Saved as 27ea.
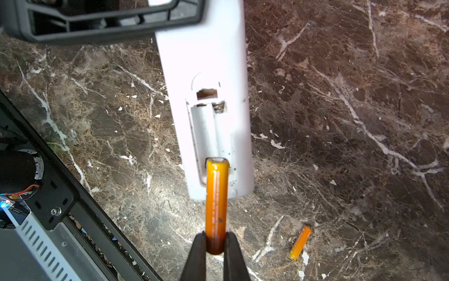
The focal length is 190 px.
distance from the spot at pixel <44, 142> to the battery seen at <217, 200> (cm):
39
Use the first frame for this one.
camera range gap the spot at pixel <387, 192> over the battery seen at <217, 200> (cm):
17
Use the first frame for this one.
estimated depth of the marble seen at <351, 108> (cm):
27
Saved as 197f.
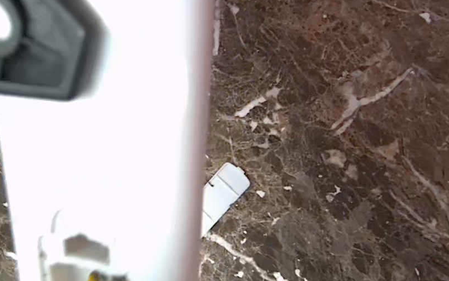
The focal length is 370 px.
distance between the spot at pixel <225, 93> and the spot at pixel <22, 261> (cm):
25
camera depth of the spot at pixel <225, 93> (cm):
32
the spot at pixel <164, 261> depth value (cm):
8
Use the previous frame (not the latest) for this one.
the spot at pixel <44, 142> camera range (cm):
31
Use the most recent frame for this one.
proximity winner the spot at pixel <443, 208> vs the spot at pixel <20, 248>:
spot at pixel <20, 248>
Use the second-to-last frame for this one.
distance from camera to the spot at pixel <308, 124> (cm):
27
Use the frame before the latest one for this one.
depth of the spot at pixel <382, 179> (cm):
26
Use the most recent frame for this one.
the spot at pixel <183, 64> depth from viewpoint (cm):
7
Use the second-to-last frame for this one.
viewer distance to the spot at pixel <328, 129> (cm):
27
